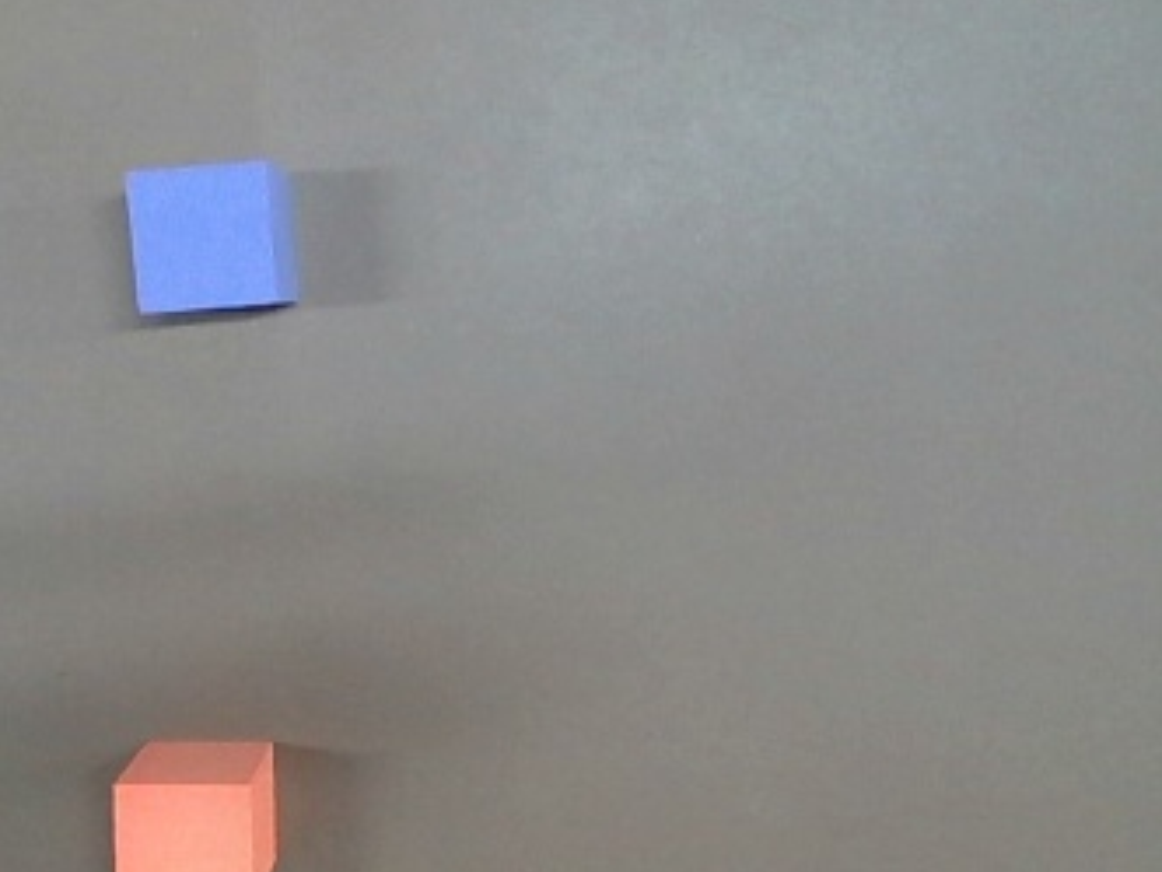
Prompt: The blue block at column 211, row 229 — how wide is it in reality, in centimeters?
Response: approx. 6.7 cm

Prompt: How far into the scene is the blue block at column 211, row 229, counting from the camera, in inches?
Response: approx. 22.2 in

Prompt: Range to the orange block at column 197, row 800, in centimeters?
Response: approx. 59.5 cm

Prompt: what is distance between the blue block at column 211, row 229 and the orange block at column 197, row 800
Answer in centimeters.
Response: approx. 24.9 cm

